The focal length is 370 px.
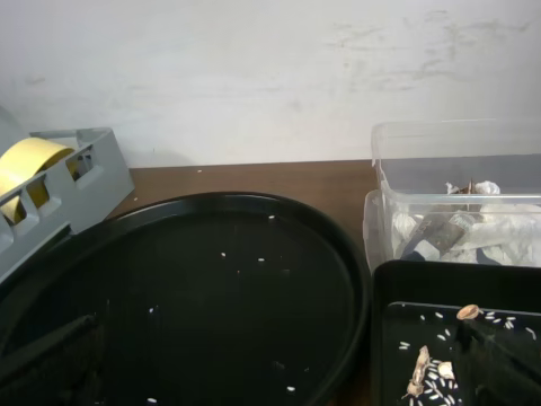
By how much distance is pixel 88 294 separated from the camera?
383 mm

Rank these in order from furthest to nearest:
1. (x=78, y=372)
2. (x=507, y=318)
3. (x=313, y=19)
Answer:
(x=313, y=19) > (x=507, y=318) > (x=78, y=372)

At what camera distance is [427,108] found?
55.1cm

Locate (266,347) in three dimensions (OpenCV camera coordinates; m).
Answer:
(-0.003, 0.118, 0.298)

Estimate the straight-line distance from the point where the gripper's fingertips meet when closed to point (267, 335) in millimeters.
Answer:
228

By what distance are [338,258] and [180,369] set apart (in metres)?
0.184

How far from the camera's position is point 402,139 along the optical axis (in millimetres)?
568

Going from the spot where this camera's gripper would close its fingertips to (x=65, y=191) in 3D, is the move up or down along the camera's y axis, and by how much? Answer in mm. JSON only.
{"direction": "up", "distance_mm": 50}

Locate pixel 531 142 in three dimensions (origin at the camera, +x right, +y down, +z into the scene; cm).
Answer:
(39.2, -9.1, 53.9)

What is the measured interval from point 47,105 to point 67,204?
11.96 inches

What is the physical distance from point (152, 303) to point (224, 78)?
37.3 centimetres

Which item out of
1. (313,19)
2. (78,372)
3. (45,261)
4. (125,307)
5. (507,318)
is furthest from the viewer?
(313,19)

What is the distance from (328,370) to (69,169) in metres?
0.397

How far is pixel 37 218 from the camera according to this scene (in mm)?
417

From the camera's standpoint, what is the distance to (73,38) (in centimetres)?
59.4

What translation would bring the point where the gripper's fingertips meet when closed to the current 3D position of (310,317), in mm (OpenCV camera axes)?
(34, 66, 226)

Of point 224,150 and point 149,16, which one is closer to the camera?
point 149,16

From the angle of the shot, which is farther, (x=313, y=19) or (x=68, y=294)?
(x=313, y=19)

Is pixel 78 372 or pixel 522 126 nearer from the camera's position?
pixel 78 372

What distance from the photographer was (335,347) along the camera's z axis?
0.947ft

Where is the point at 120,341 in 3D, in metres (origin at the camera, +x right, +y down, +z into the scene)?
(-0.133, 0.122, 0.324)

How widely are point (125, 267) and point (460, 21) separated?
534mm

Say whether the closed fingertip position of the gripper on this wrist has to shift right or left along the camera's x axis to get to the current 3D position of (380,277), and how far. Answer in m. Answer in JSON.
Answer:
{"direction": "right", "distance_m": 0.092}

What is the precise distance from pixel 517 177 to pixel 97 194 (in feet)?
1.924

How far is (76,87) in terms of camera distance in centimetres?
63.4

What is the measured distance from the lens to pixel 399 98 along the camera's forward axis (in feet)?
1.805

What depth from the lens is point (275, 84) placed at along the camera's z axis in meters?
0.572
